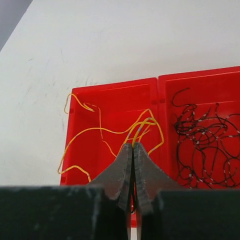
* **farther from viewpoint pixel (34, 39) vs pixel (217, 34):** pixel (34, 39)
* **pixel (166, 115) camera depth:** 0.244 m
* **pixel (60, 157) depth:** 0.368 m
